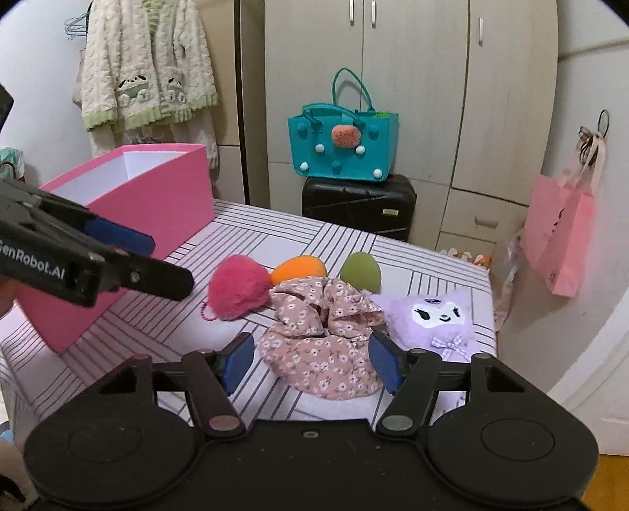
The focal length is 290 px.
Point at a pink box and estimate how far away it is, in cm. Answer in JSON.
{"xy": [156, 190], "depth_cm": 27.1}
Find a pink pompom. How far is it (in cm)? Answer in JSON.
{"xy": [239, 286], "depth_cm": 23.4}
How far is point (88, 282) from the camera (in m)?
0.080
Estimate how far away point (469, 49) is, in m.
0.611
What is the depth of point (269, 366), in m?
0.196
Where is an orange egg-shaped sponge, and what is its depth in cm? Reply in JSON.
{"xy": [298, 267], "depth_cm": 25.2}
